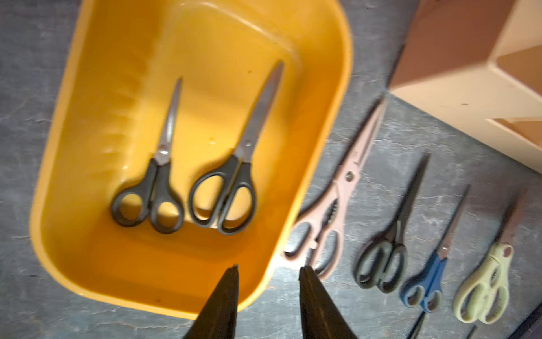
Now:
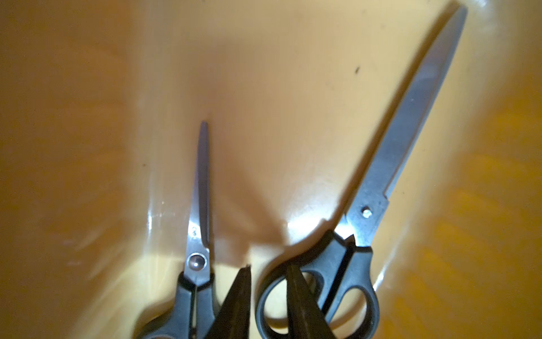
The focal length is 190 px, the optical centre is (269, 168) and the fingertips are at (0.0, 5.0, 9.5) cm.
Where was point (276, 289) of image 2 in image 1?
[202, 185]
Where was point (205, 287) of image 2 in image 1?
[165, 165]
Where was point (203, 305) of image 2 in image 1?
[162, 177]
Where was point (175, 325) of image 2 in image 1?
[143, 187]
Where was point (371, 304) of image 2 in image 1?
[251, 198]
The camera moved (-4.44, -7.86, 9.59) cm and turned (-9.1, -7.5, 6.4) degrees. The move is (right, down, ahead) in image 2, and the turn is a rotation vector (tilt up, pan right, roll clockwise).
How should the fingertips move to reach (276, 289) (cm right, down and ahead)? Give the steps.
Same point in image 1: (202, 185)
Lens distortion: small
Corrected for the turn = (202, 185) rotated by (9.1, 7.5, -6.4) degrees = (230, 160)
Parallax in y = 160 − 289 = -129 px
Pixels from centre = 160 − 168 = -8 px
Depth = (focal length × move down − pixels from centre × move ahead) / parallax = (190 × (-7.86) − (-8) × 9.59) / (-129) = (-1493.4 − (-76.72)) / (-129) = -1416.68 / (-129) = 11.0 cm
Right of the camera ≈ 0.4 cm
Down from the camera ≈ 6.6 cm
Offset = (right, down, depth) − fingertips = (0.4, 6.6, 11.0) − (0.0, 5.0, 9.5) = (0.4, 1.6, 1.5) cm
Between the fingers? no
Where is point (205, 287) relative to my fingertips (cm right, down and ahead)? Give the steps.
Same point in image 1: (165, 165)
Lens distortion: small
Corrected for the turn = (165, 165) rotated by (9.1, 7.5, -6.4) degrees = (193, 145)
Parallax in y = 145 − 287 = -142 px
Pixels from centre = 145 − 168 = -23 px
Depth = (focal length × move down − pixels from centre × move ahead) / parallax = (190 × (-7.86) − (-23) × 9.59) / (-142) = (-1493.4 − (-220.57)) / (-142) = -1272.83 / (-142) = 9.0 cm
Right of the camera ≈ -3.0 cm
Down from the camera ≈ 5.3 cm
Offset = (right, down, depth) − fingertips = (-3.0, 5.3, 9.0) − (0.0, 5.0, 9.5) = (-3.0, 0.3, -0.5) cm
Between the fingers? maybe
